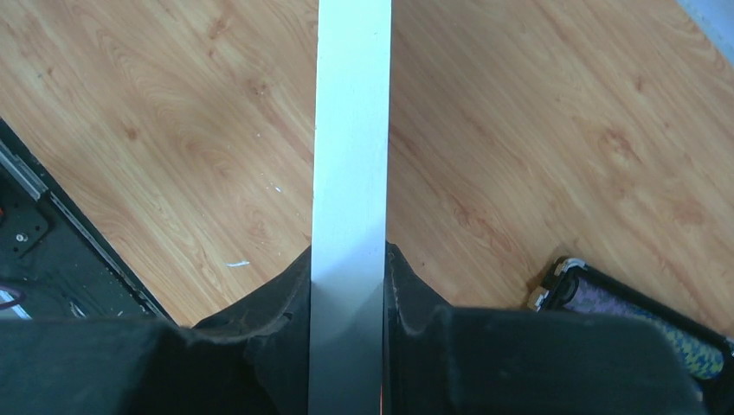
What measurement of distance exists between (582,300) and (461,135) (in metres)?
0.22

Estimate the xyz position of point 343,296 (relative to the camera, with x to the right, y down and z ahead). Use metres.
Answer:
(-0.006, 0.026, 0.104)

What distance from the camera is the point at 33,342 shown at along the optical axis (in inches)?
1.25

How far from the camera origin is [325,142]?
0.325ft

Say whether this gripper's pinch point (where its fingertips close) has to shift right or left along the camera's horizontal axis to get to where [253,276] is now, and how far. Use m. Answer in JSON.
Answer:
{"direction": "left", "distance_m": 0.131}

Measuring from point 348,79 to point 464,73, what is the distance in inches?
14.88

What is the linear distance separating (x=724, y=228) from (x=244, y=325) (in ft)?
1.86

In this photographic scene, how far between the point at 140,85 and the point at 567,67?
1.691 feet

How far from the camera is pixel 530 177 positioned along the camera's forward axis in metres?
0.44

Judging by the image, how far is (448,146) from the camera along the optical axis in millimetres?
440

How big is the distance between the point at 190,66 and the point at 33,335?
0.49 meters

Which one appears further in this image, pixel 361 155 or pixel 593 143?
pixel 593 143

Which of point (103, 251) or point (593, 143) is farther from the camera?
point (103, 251)

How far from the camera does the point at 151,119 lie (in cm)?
45.9

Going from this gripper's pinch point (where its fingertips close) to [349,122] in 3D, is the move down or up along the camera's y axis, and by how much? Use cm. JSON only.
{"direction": "up", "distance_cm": 4.0}

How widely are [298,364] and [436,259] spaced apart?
0.37 meters

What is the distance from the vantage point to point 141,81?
1.500 ft

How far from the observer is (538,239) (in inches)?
17.30

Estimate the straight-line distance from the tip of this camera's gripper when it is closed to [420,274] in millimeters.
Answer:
316

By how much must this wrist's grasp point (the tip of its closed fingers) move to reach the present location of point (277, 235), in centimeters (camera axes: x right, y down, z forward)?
(-9.9, 1.9, 30.7)

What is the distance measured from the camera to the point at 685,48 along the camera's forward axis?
0.42 m

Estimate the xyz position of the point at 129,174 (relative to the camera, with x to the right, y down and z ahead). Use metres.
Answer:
(-0.294, -0.039, 0.463)

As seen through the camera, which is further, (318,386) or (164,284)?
(164,284)

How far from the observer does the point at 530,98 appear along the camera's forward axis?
43.3 centimetres

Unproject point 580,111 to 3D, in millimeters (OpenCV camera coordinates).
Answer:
(254, -110, 430)
